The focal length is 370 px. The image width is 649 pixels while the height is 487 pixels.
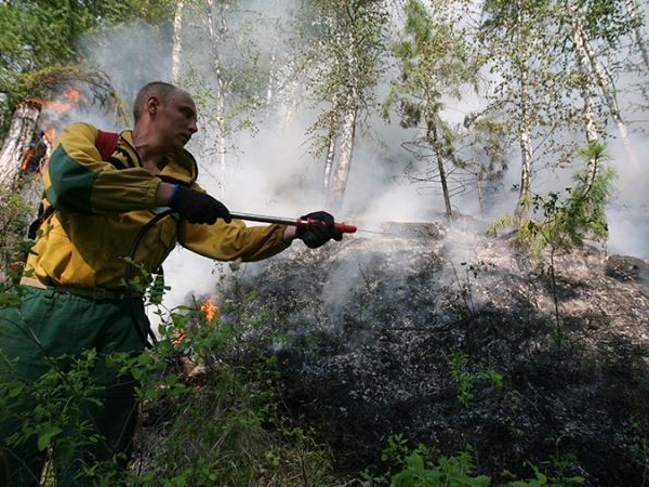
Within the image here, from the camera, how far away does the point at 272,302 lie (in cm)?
548

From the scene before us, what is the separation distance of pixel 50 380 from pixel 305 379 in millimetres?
2799

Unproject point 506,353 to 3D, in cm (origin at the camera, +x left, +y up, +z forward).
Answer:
(-189, -114, 384)

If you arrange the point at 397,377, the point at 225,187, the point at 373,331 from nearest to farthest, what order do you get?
the point at 397,377, the point at 373,331, the point at 225,187

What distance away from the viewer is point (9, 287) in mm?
1131

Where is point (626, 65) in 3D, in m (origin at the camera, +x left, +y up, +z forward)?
(-9.74, 5.72, 11.88)

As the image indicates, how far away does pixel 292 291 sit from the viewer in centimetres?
559

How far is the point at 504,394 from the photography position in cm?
326

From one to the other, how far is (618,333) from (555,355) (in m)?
1.00

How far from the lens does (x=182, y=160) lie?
7.62ft

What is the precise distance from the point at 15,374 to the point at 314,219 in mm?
1540

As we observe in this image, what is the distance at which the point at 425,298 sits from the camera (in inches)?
196

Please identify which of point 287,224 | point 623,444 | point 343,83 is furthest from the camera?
point 343,83

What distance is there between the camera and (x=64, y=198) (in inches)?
62.3

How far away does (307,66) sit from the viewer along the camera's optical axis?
428 inches

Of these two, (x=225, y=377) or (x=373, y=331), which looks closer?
(x=225, y=377)

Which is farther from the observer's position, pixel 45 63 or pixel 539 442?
pixel 45 63

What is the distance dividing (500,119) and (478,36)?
6.35 feet

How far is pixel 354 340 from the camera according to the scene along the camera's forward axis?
433 centimetres

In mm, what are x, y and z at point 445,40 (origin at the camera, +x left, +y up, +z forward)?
(-2763, 4620, 8490)

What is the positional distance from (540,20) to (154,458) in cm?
958

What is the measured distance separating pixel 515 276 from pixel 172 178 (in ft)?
15.8
